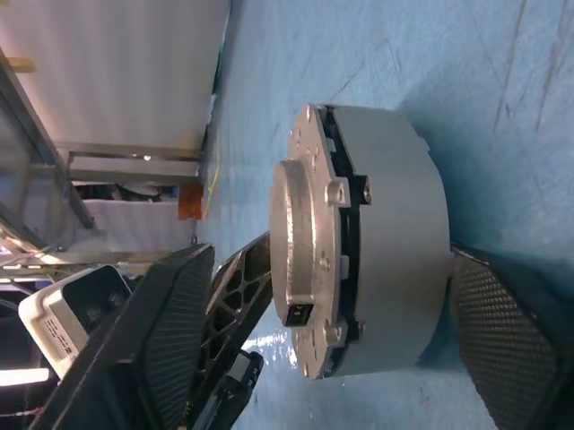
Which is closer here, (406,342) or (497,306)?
(497,306)

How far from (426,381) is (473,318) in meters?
0.045

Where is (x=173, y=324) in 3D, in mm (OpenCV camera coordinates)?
(-22, 21, 70)

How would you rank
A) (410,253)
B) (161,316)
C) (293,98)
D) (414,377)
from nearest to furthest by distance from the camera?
1. (161,316)
2. (410,253)
3. (414,377)
4. (293,98)

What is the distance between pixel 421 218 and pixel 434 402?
6.3 cm

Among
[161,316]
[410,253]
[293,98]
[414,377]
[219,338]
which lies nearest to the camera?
[161,316]

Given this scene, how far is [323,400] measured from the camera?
0.646 ft

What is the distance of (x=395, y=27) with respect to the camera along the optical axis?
0.140 metres

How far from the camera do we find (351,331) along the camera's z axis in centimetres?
9.2

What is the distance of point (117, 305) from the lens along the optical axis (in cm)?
18.1

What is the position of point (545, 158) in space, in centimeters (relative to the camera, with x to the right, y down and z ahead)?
(6.1, -1.4, 8.2)

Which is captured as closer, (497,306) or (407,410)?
(497,306)

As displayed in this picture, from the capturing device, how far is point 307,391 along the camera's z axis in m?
0.222

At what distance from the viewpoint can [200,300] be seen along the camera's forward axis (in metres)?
0.088

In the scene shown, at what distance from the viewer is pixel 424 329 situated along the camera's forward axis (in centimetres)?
9.4

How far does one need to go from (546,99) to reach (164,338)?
98 mm

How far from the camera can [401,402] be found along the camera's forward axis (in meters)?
0.127

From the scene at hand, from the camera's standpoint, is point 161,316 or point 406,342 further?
point 406,342

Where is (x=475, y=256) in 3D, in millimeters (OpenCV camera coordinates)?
(44, 9, 81)

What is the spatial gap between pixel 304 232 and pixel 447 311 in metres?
0.051

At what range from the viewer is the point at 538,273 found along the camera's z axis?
8.5 cm

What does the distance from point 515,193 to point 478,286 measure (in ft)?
0.092
